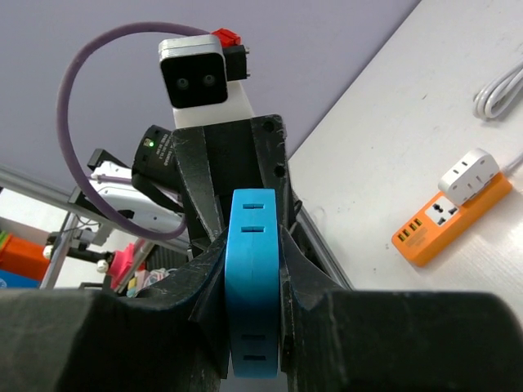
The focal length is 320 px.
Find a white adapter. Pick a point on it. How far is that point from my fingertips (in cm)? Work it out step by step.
Where the fingertips would meet: at (256, 234), depth ≈ 14.9 cm
White adapter: at (470, 173), depth ≈ 37.0 cm
Ahead = object depth − fingertip depth = 37.0 − 14.9 = 22.1 cm
Right of the fingertips ≈ 24.1 cm
Down from the fingertips ≈ -4.3 cm
Total distance = √(ahead² + right² + down²) = √(22.1² + 24.1² + (-4.3)²) = 33.0 cm
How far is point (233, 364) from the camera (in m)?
0.104
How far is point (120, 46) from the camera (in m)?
0.590
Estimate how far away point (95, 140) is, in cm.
66.7
